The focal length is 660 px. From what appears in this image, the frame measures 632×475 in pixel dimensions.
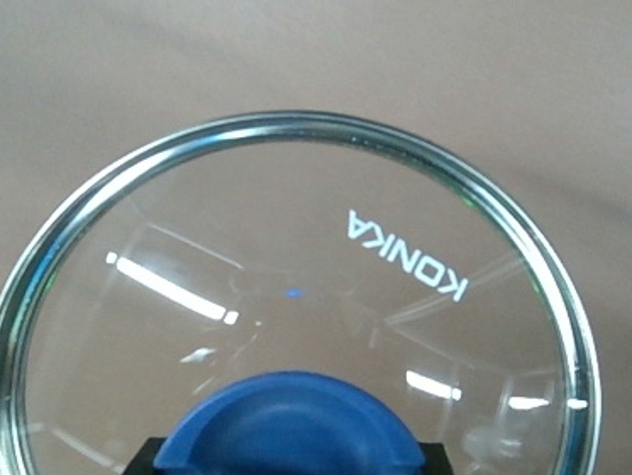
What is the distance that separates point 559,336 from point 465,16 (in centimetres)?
24.2

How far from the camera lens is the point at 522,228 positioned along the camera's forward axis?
175 mm

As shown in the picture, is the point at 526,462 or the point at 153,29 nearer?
the point at 526,462

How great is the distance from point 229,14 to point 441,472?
1.050ft

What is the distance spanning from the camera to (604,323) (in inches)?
15.65

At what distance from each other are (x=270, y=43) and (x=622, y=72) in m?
0.201

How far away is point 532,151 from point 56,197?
305 millimetres

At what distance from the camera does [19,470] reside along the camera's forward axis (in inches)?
7.10

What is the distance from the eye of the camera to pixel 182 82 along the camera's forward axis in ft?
1.329

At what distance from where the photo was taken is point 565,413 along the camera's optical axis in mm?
184

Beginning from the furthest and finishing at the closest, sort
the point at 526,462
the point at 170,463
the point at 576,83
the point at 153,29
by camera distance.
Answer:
the point at 153,29 → the point at 576,83 → the point at 526,462 → the point at 170,463

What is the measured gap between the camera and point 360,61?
384 millimetres

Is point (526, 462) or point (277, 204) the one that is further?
point (277, 204)

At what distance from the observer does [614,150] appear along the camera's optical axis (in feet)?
1.220

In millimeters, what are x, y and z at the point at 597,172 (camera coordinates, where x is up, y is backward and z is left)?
(38, -376, -163)

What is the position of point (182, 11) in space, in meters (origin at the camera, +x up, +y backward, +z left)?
(0.134, -0.395, 0.079)

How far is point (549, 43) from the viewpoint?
364mm

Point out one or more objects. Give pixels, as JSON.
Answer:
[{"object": "glass lid", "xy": [292, 345]}]
